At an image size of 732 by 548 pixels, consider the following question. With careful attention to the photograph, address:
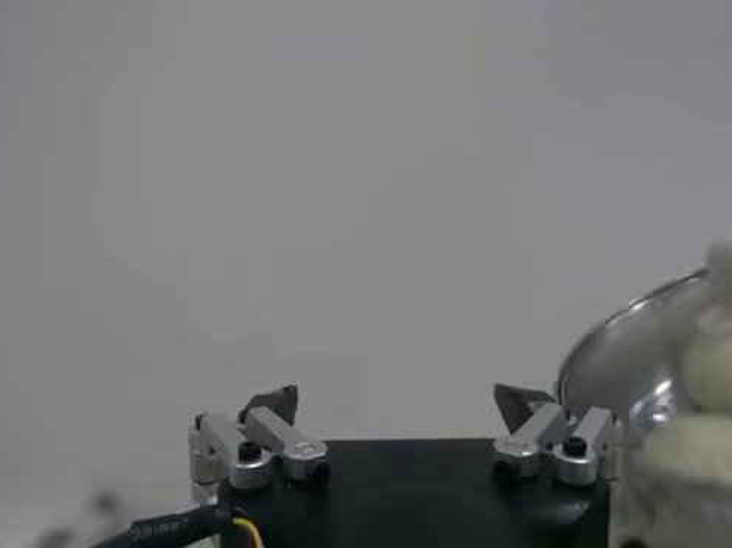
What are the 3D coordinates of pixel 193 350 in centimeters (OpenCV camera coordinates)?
(-20.3, 9.0, 57.7)

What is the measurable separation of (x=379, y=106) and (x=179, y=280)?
0.306m

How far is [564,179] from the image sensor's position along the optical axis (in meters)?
0.554

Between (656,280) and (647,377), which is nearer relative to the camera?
(647,377)

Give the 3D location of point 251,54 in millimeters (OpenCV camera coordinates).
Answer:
(-131, -251, 560)

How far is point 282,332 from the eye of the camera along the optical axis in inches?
22.58

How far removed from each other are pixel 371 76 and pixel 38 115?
0.387 m

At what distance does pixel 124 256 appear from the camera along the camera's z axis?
0.573 m

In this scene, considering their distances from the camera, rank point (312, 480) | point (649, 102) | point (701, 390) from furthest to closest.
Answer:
1. point (649, 102)
2. point (701, 390)
3. point (312, 480)

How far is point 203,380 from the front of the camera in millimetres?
579

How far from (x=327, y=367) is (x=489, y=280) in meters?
0.214

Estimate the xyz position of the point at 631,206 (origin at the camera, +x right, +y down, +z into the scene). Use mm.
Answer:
(303, -77, 554)

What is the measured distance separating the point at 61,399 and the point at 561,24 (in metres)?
0.726

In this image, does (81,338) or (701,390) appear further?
(81,338)

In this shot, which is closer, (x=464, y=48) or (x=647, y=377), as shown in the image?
(x=647, y=377)

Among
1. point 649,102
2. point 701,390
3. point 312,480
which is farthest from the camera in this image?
point 649,102

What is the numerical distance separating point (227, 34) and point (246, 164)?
0.488 feet

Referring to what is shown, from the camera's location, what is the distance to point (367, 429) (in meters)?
0.577

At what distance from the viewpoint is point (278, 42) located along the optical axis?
0.559m

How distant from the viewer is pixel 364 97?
1.833 ft

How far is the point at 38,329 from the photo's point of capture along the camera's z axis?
0.579 m

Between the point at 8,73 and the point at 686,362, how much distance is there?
74.1 centimetres

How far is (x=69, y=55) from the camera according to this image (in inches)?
22.14
